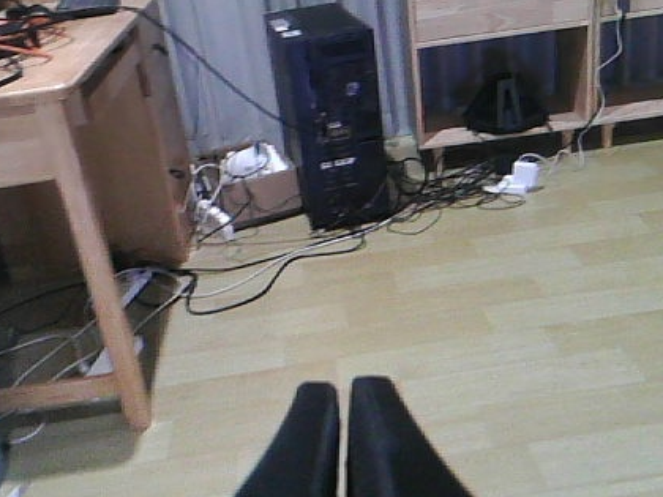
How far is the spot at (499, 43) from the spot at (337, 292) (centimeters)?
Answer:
about 131.2 cm
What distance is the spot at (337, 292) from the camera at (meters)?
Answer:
about 2.044 m
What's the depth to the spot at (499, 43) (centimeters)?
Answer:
about 283.0 cm
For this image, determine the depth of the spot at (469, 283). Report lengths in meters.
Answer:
about 2.007 m
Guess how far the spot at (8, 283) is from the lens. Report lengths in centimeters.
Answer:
about 232.1 cm
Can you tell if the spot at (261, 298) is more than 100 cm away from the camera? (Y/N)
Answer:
Y
